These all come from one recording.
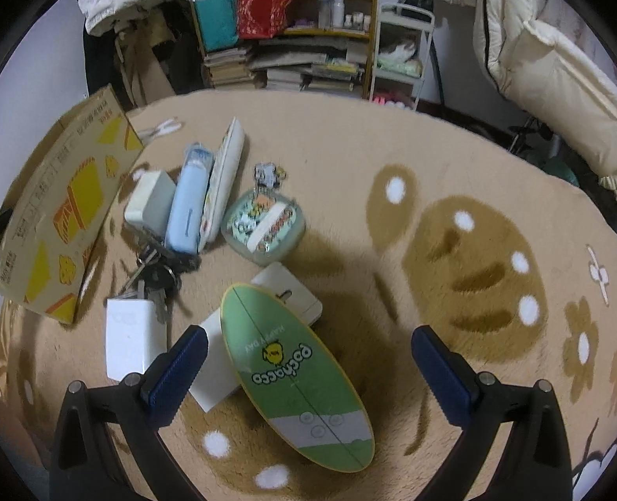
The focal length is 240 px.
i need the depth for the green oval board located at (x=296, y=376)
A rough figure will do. About 13 cm.
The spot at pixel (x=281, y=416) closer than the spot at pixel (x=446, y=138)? Yes.
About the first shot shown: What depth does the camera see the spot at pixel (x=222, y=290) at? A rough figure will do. About 17 cm.
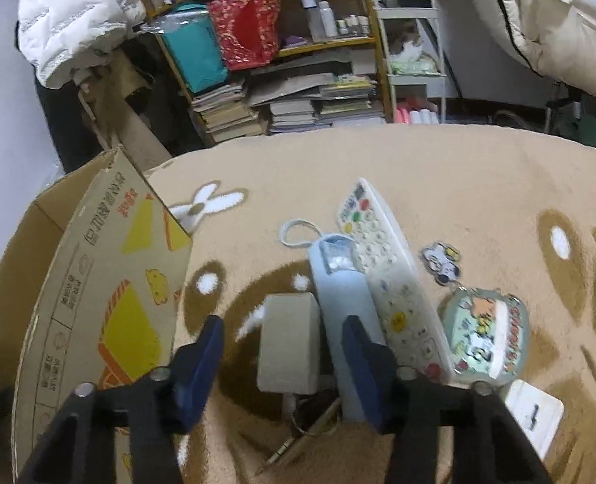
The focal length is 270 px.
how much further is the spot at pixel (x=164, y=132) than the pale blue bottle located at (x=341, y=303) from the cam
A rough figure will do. About 78 cm.
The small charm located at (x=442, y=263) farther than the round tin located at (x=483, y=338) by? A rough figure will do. About 5 cm.
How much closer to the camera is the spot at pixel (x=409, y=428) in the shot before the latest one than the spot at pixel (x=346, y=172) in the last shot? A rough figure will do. 13 cm.
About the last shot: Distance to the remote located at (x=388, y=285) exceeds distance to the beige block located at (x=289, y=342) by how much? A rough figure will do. About 3 cm.
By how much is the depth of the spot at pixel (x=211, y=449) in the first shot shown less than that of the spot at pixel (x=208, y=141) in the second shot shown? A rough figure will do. 86 cm.
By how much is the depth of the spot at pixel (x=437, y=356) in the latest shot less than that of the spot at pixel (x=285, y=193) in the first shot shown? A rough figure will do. 10 cm.
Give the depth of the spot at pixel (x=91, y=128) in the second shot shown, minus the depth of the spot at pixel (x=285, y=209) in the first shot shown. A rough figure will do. 51 cm.
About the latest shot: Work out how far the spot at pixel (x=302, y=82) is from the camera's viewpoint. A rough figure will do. About 83 cm.
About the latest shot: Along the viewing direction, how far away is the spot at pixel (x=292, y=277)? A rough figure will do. About 19 cm.
